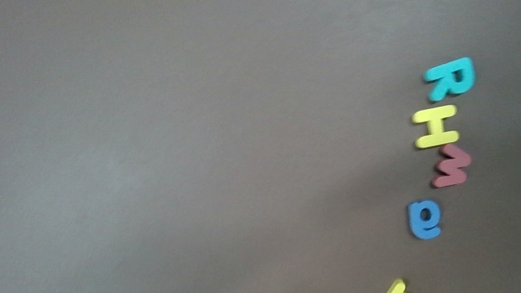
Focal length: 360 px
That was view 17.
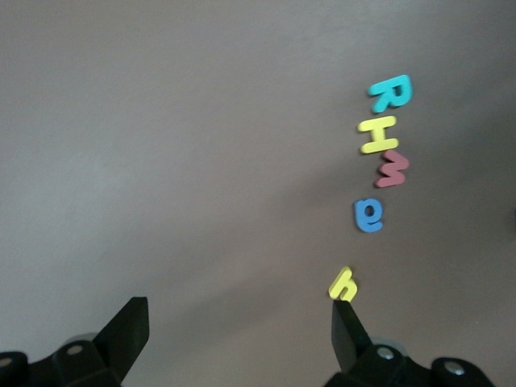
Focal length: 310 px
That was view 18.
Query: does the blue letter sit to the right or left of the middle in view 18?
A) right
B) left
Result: A)
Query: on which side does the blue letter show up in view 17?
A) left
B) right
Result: B)
